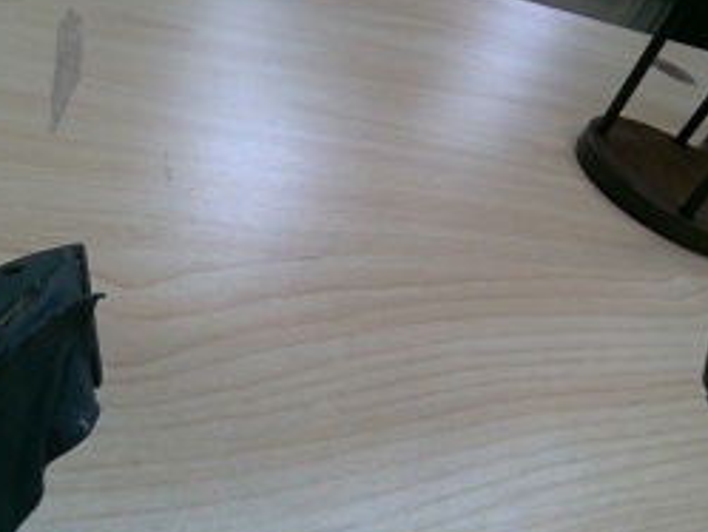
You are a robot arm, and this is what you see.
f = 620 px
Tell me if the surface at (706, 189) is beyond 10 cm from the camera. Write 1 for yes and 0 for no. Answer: 1
